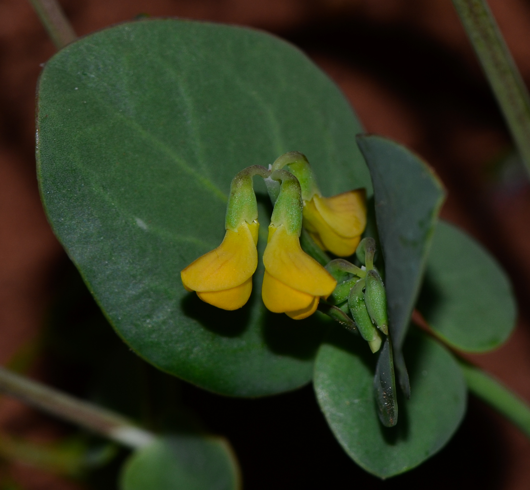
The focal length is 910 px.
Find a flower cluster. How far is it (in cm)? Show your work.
Location: (282, 241)
Edge pixels: (206, 301), (364, 190)
Size in pixels = √((364 − 206)² + (301 − 190)²) = 193 px
True size ≈ 1.2 cm
Distance = focal length × true size ÷ size in pixels = 910 × 1.2 ÷ 193 = 5.7 cm
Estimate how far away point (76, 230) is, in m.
0.060
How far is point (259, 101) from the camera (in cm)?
7.0
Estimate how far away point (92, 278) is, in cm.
6.1
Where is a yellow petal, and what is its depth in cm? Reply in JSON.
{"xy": [223, 263], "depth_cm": 5.9}
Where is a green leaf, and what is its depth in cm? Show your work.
Location: (177, 178)
Edge pixels: (159, 21), (214, 390)
Size in pixels = √((214 − 159)² + (390 − 21)²) = 373 px
True size ≈ 2.7 cm
Distance = focal length × true size ÷ size in pixels = 910 × 2.7 ÷ 373 = 6.6 cm
